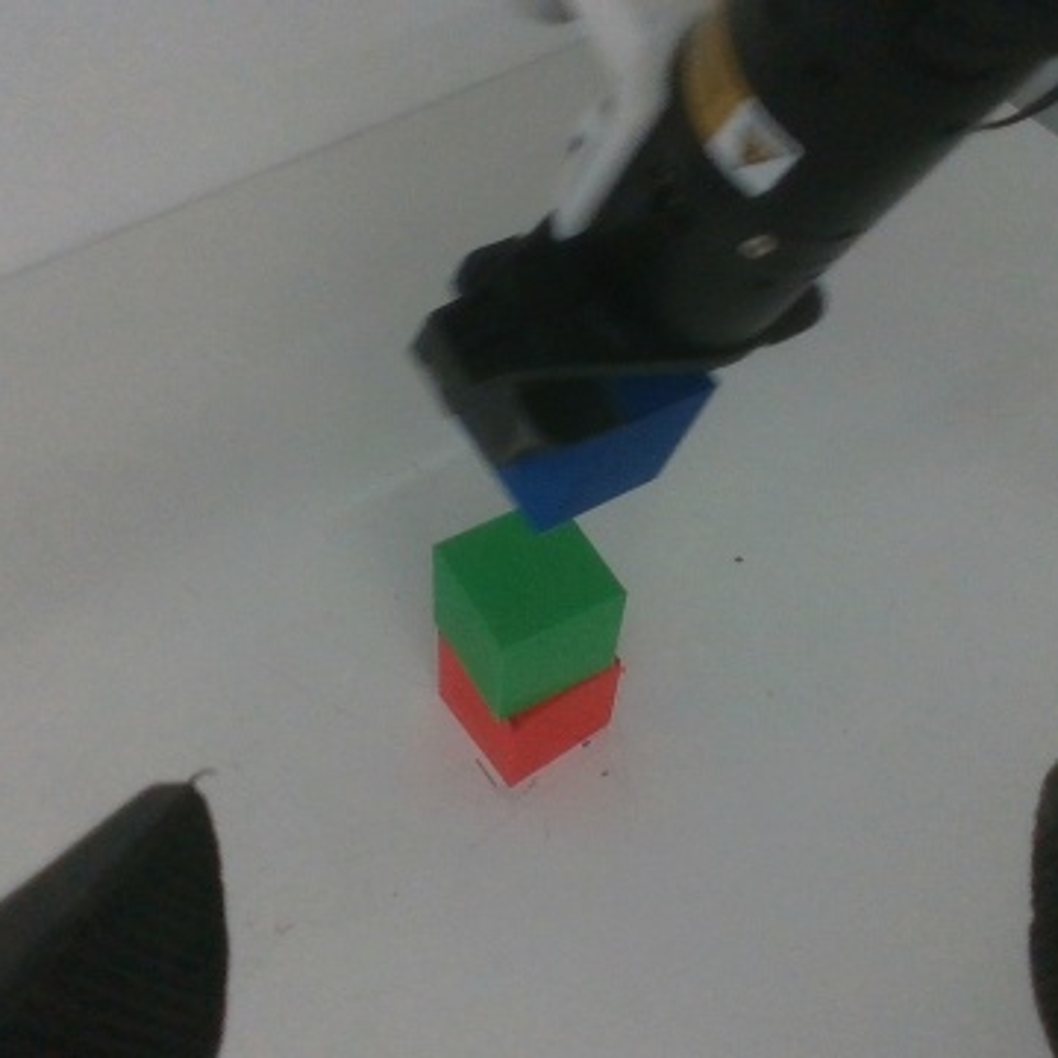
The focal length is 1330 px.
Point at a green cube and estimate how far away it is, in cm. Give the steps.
Pixel: (527, 589)
Edges: (487, 525), (571, 686)
Apparent size = sqrt((571 - 487)^2 + (686 - 525)^2) = 182 px
True size: about 6.9 cm
Depth = focal length * true size / apparent size = 1330 * 6.9 / 182 = 50.4 cm
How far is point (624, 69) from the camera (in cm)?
25.8
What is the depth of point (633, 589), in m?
0.59
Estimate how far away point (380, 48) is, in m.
0.74
